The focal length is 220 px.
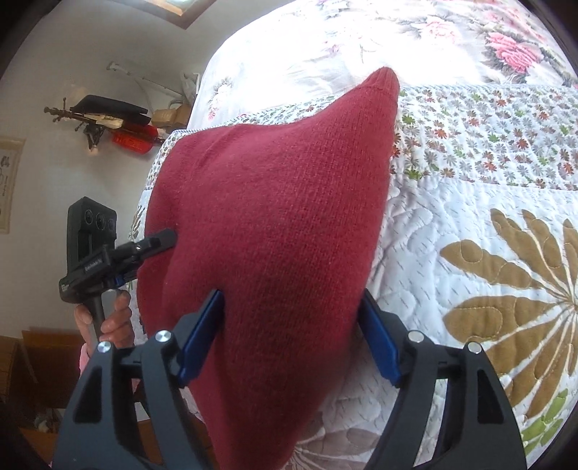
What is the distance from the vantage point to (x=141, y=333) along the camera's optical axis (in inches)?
12.77

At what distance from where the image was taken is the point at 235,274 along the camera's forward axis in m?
0.106

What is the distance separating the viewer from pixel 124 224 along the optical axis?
1823 mm

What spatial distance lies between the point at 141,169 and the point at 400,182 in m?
2.495

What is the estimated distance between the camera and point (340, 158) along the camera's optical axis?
10.7 centimetres

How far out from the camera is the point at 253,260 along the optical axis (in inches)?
4.00

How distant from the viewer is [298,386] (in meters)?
0.087

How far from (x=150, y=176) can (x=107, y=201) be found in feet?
6.300

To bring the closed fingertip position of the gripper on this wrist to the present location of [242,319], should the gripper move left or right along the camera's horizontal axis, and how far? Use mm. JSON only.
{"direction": "left", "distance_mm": 23}

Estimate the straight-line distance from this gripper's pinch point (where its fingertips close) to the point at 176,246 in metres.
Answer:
0.112

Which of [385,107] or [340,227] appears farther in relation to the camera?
[385,107]

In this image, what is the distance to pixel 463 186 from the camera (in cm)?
13.3

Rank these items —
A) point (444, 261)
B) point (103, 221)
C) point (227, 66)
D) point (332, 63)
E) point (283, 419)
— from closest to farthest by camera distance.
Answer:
point (283, 419), point (444, 261), point (103, 221), point (332, 63), point (227, 66)

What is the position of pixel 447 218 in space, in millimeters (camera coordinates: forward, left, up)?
(120, -105, 12)

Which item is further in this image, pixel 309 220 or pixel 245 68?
pixel 245 68

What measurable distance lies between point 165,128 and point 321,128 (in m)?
2.533

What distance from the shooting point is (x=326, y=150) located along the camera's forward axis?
11.0 centimetres

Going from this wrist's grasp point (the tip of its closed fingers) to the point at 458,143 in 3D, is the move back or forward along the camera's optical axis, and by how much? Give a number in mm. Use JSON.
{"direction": "forward", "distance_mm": 22}

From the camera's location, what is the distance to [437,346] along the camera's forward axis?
0.222 ft

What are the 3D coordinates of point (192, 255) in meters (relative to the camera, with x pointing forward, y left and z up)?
(0.138, 0.066, -0.012)

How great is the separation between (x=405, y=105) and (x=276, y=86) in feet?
1.567

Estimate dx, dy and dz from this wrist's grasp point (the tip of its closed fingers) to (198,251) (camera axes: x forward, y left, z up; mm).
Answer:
(4, 60, 28)

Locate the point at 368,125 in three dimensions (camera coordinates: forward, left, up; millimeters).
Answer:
(115, -47, 67)

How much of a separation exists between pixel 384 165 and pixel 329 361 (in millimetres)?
110

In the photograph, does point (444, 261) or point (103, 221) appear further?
point (103, 221)

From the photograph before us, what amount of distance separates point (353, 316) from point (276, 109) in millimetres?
319

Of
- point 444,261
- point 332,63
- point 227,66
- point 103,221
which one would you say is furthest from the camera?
point 227,66
